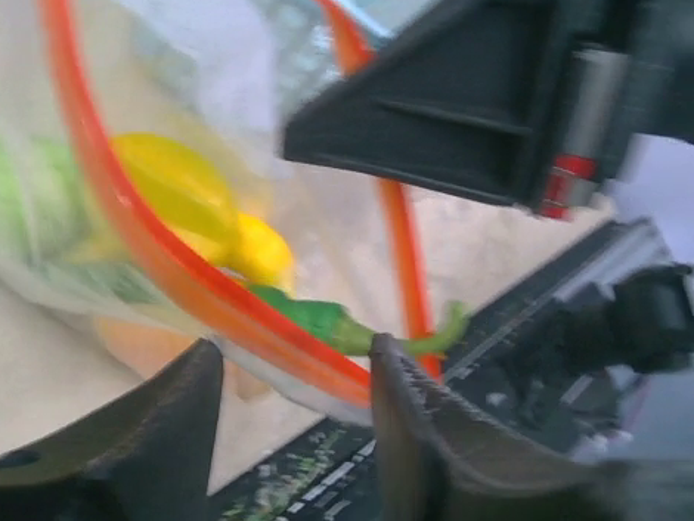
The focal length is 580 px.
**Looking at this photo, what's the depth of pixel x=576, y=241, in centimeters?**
68.6

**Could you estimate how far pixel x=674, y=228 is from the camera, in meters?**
0.766

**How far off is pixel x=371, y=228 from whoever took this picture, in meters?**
0.500

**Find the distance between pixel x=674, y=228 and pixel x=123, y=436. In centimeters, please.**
83.0

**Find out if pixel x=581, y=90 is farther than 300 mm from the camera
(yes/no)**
No

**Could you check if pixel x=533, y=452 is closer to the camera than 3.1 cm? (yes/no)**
No

